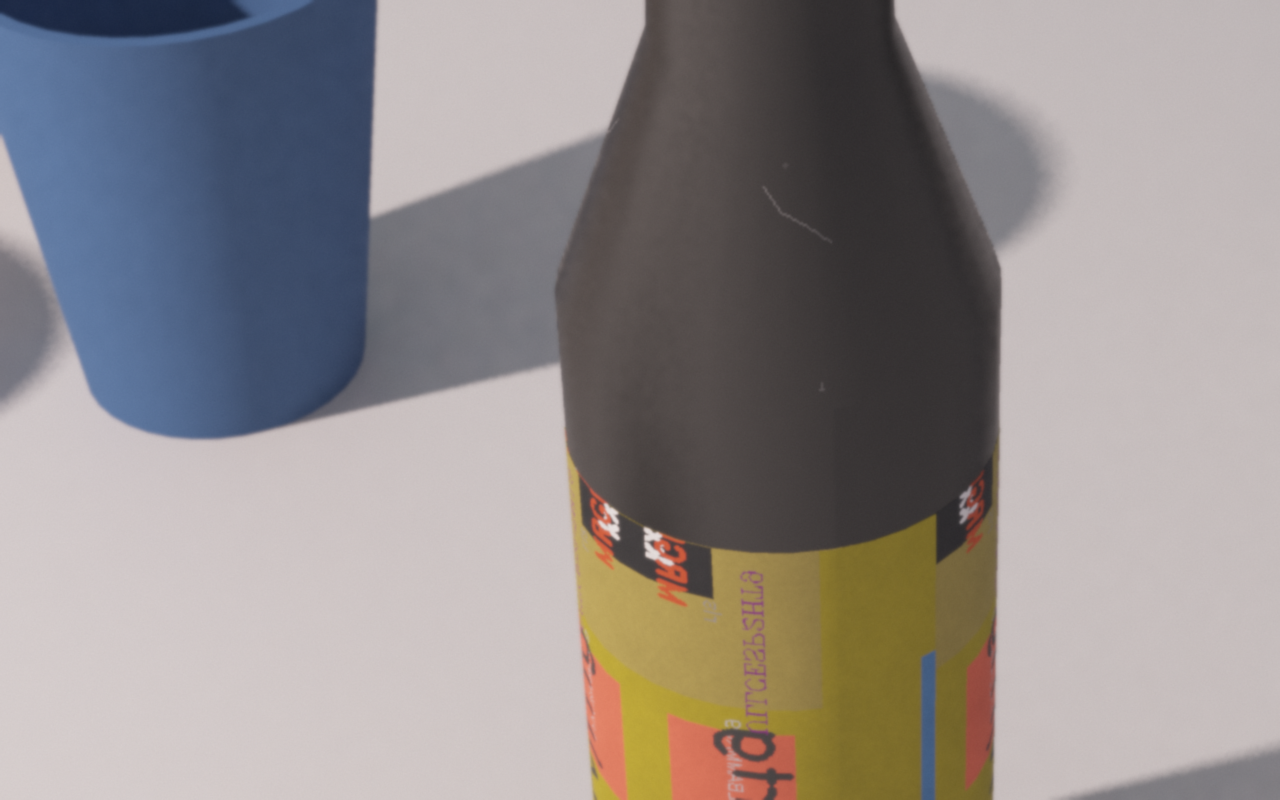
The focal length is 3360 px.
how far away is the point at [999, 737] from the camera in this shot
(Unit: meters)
About 0.580m.
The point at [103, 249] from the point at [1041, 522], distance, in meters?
About 0.183m.
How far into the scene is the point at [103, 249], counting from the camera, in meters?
About 0.631m.
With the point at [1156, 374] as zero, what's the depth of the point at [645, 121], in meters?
About -0.238m.
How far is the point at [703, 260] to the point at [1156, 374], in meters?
About 0.258m.
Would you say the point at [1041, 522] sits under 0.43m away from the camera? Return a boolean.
False
